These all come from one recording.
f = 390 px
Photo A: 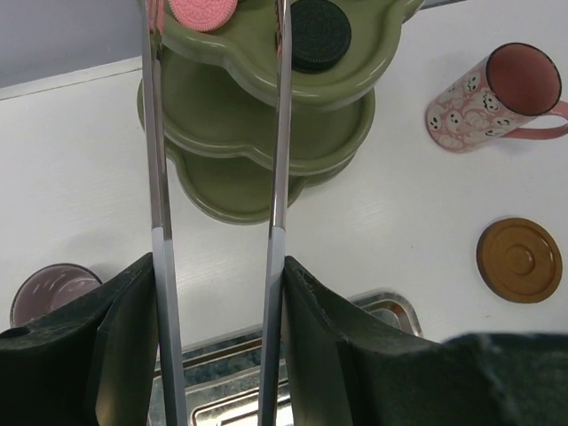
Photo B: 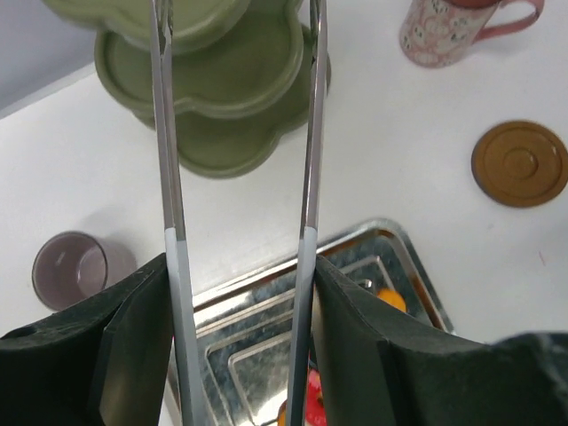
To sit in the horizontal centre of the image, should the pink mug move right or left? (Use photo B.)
Left
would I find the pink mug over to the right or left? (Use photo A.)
Right
